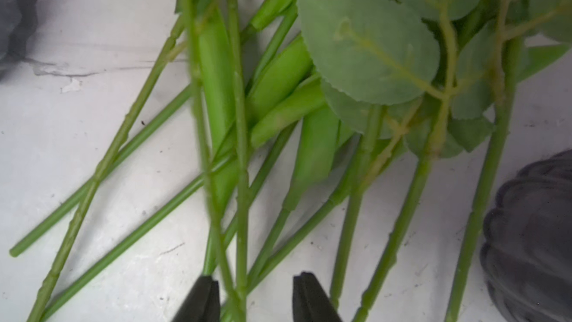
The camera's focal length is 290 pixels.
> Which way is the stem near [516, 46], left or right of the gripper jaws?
right
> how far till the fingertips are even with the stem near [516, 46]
4.7 centimeters
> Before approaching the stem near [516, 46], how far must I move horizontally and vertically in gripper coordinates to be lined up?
9.7 centimeters to the right; 6.4 centimeters up
